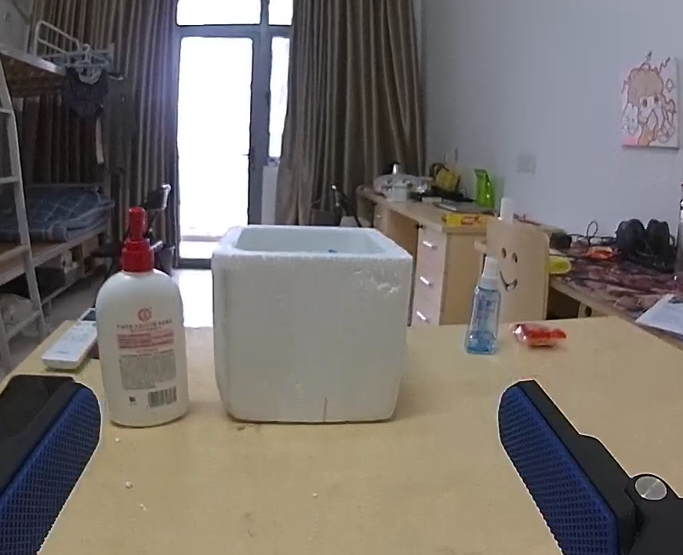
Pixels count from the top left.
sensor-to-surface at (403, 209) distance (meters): 2.49
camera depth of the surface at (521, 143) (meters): 2.24
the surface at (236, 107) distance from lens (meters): 3.68
